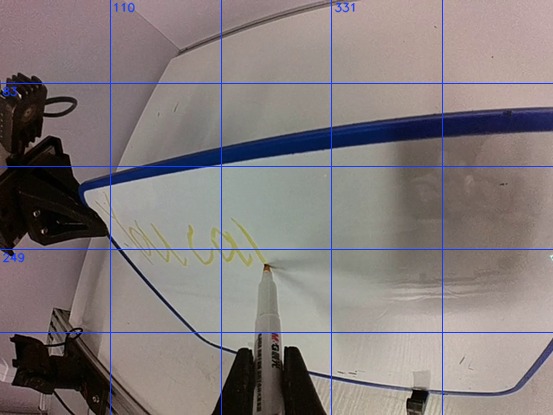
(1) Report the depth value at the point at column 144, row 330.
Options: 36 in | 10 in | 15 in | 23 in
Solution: 15 in
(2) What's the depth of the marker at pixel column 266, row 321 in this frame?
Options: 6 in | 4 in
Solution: 4 in
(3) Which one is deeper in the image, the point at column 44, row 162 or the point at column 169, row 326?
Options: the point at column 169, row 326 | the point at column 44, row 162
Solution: the point at column 169, row 326
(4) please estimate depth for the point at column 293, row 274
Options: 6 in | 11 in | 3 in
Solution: 6 in
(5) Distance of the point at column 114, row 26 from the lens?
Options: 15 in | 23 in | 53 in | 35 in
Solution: 23 in
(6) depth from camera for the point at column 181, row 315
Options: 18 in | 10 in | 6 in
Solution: 10 in
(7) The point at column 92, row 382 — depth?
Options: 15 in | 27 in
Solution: 15 in
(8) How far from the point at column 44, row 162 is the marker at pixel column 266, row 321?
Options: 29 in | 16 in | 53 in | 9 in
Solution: 9 in
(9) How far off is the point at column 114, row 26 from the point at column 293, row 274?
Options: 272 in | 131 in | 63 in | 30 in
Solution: 30 in
